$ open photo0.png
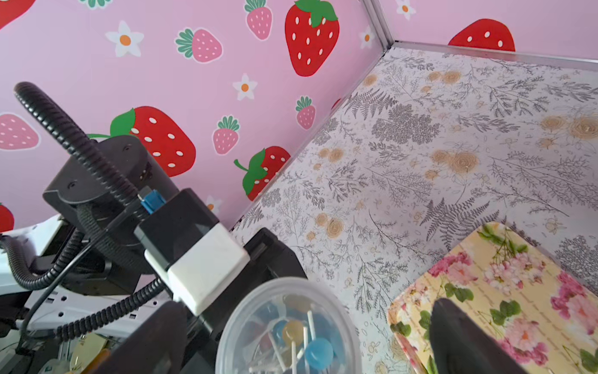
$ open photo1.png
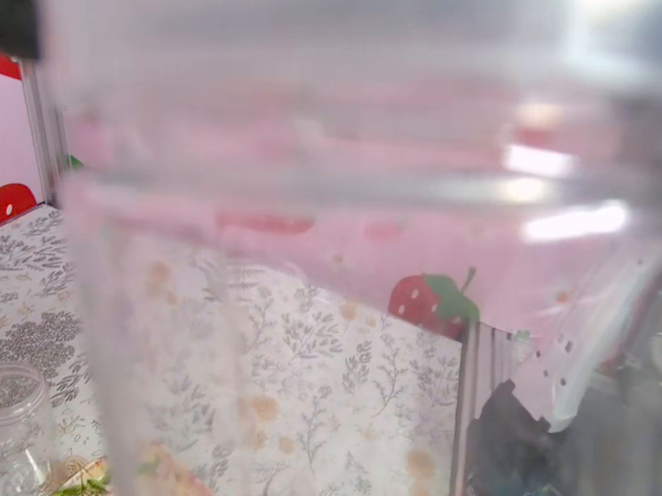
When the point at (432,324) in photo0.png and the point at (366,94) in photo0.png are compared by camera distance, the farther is the point at (366,94) in photo0.png.
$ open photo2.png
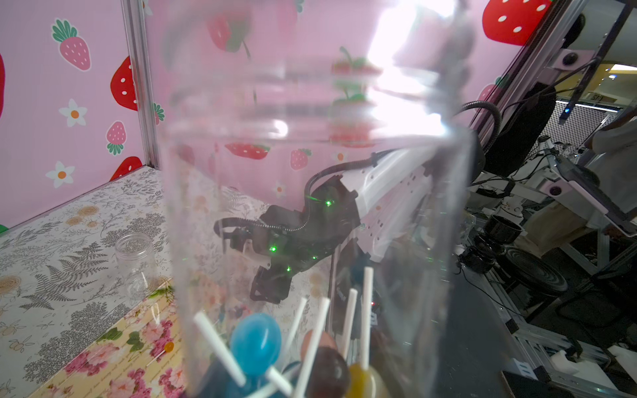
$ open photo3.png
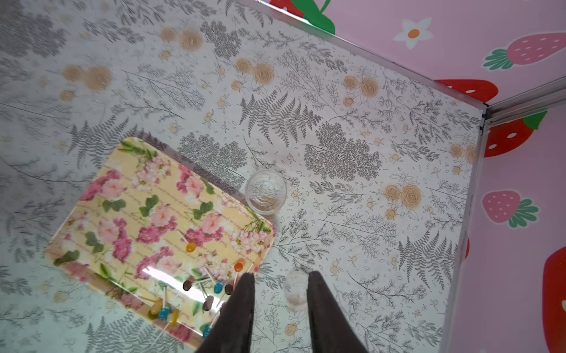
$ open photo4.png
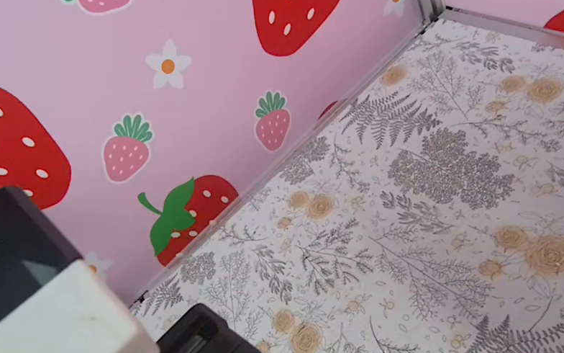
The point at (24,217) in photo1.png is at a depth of seventy-eight centimetres.
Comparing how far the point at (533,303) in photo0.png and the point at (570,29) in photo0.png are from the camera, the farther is the point at (570,29) in photo0.png.
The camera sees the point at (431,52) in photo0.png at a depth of seventy centimetres.
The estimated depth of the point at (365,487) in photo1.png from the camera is forty-four centimetres.
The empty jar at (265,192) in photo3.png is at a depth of thirty-seven centimetres.
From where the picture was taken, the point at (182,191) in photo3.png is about thirty-four centimetres away.
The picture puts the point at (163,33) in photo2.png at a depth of sixty-three centimetres.
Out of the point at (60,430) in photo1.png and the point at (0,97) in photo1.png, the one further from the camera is the point at (0,97) in photo1.png.
